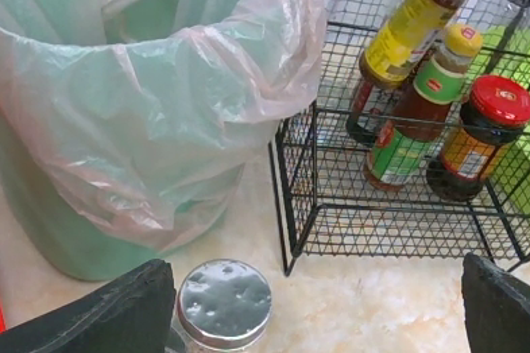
To swap the small bottle at column 405, row 140 and the red-lidded jar at column 498, row 111, which way should someone at the camera slide the red-lidded jar at column 498, row 111, left or right?
left
Which direction should a lid resting on the red-lidded jar at column 498, row 111 be shifted in the image to cover the silver-lidded jar at column 225, row 297 instead, right or left?
left
If a vertical line is drawn on the image halfway between the small bottle at column 405, row 140 and the silver-lidded jar at column 225, row 297, is the small bottle at column 405, row 140 to its left or right?
right
